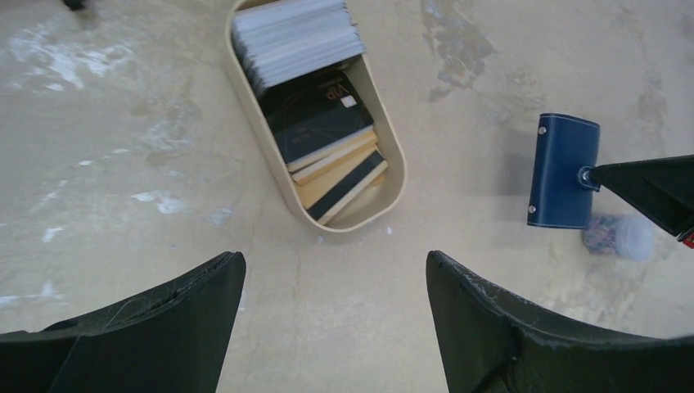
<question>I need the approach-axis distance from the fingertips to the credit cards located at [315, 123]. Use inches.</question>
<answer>~6.3 in.</answer>
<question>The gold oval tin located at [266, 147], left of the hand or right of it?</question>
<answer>Left.</answer>
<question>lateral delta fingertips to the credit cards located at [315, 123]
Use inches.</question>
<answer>0.9 in left.</answer>
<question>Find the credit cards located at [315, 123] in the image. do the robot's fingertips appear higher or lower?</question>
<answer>Lower.</answer>
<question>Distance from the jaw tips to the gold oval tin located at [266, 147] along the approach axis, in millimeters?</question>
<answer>~130 mm.</answer>
